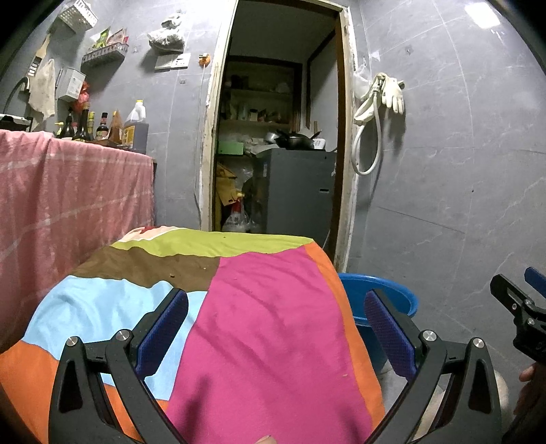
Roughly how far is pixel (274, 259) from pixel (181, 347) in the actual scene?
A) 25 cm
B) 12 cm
A
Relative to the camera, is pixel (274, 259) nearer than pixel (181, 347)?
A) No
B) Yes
A
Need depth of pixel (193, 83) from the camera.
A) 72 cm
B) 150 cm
A
